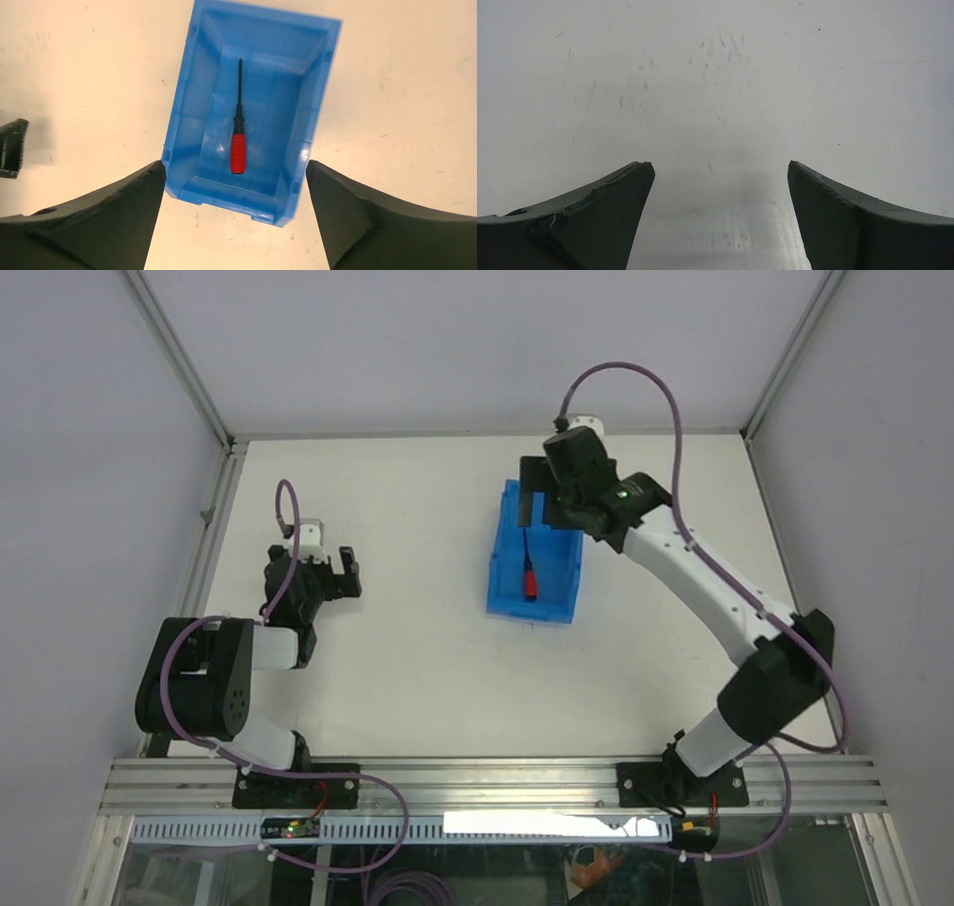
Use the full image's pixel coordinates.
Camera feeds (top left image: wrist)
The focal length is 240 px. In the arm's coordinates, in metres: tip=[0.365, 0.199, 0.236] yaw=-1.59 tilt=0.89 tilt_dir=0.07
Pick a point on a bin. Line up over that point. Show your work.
Bin: at (185, 112)
Where the gripper would land: (256, 149)
Gap right in the picture ≈ -0.074 m
Gap up in the picture ≈ 0.047 m
Picture right, in the arm's axes = (cos(yaw), sin(yaw)) = (cos(-1.59), sin(-1.59)) = (-0.019, -1.000)
Picture up, in the arm's axes = (-sin(yaw), cos(yaw)) = (1.000, -0.019)
Move = gap right × picture right + gap up × picture up = -0.074 × (-0.019, -1.000) + 0.047 × (1.000, -0.019) = (0.048, 0.073) m
Goal = tip + move = (0.365, 0.199) + (0.048, 0.073) = (0.413, 0.272) m
Length of the move = √(0.048² + 0.073²) = 0.087 m
Already lined up (within 0.02 m)? 0.087 ≥ 0.02, so no
